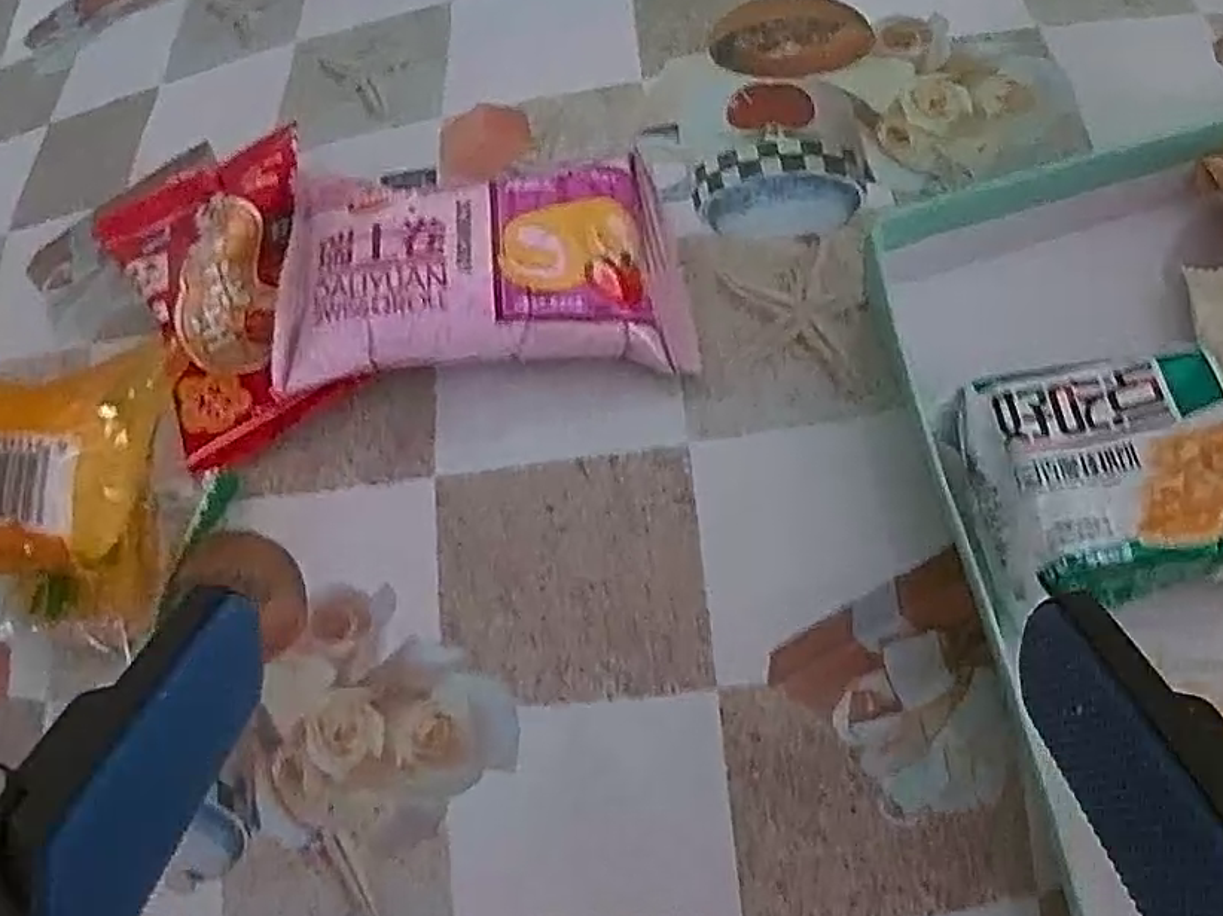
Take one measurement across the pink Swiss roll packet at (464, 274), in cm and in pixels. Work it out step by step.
Physical span ≈ 10.2 cm
Edge pixels: (280, 283), (677, 264)
Span in the image = √((677 − 280)² + (283 − 264)²) = 397 px
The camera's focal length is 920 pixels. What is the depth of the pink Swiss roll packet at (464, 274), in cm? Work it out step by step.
Depth = focal length × physical span ÷ span in the image = 920 × 10.2 ÷ 397 = 23.6 cm
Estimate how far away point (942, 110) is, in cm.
25.8
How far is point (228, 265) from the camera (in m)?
0.229
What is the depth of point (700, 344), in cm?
23.6
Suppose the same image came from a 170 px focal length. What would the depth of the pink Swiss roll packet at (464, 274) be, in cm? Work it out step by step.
Depth = focal length × physical span ÷ span in the image = 170 × 10.2 ÷ 397 = 4.4 cm
